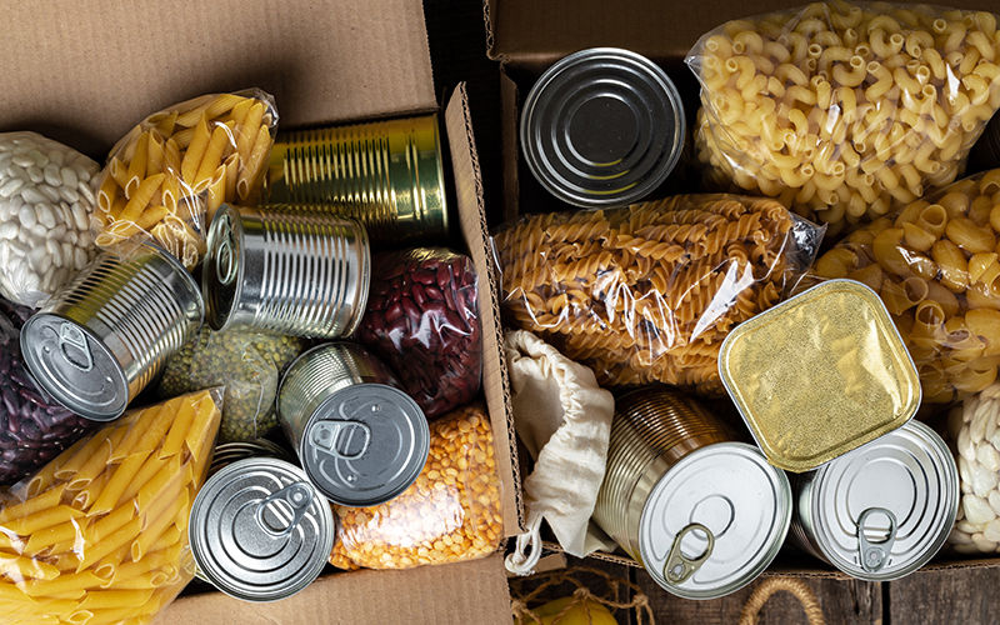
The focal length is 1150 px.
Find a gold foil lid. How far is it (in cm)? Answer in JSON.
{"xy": [819, 375], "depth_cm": 55.3}
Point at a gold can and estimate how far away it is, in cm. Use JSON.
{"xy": [689, 498], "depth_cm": 56.2}
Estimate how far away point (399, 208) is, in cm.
59.9
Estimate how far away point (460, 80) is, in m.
0.70
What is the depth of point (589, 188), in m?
0.60
